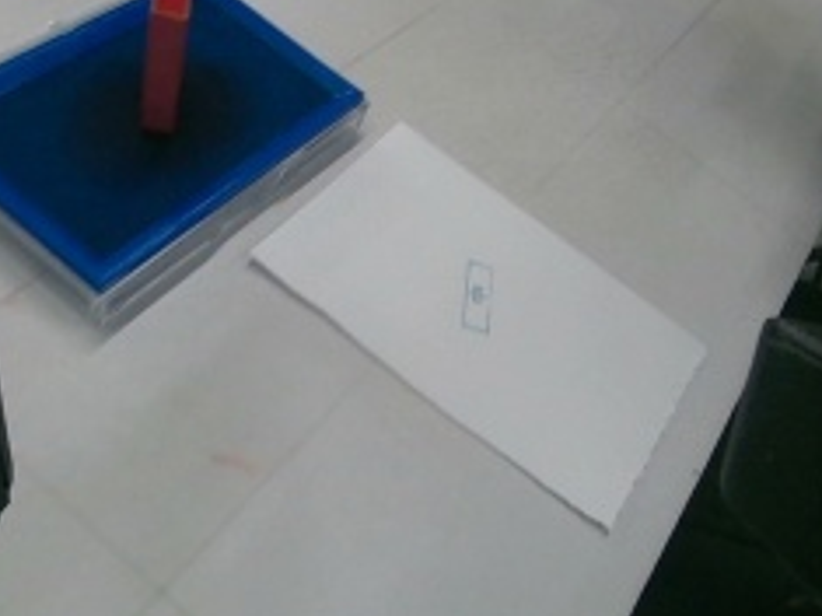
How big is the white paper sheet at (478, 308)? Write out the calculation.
True size ≈ 14.4 cm
Endpoints: (324, 193), (655, 439)
Size in the image = sqrt((655 - 324)^2 + (439 - 193)^2) = 412 px
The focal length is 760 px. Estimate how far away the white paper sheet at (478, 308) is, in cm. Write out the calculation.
Depth = focal length * true size / size in the image = 760 * 14.4 / 412 = 26.6 cm
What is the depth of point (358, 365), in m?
0.241
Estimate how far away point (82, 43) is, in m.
0.253
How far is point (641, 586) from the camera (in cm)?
23.2
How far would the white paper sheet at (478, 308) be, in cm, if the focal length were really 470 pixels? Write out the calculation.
Depth = focal length * true size / size in the image = 470 * 14.4 / 412 = 16.4 cm
